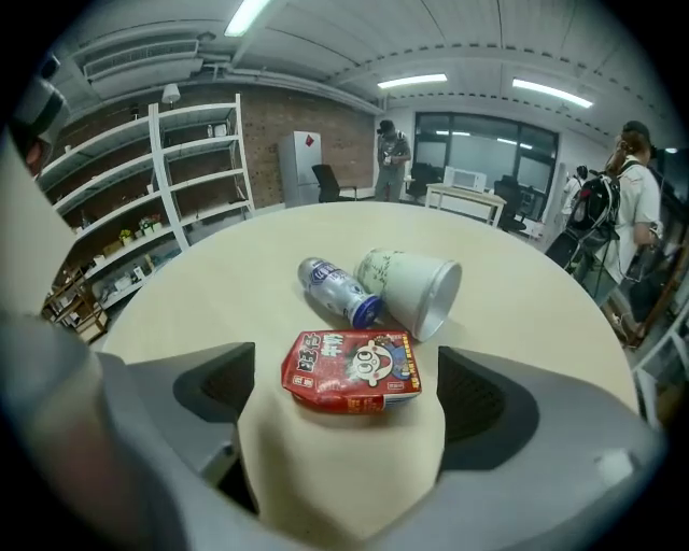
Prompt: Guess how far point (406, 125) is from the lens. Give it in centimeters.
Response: About 336.3 cm.

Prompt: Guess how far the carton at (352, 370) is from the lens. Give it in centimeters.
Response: About 10.0 cm.

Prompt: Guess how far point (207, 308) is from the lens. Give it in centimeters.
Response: About 17.6 cm.

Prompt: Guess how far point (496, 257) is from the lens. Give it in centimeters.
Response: About 28.0 cm.

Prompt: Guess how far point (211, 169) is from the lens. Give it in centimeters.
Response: About 172.6 cm.

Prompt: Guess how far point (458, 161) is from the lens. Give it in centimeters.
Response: About 314.8 cm.

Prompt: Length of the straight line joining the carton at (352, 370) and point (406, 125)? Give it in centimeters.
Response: About 540.4 cm.

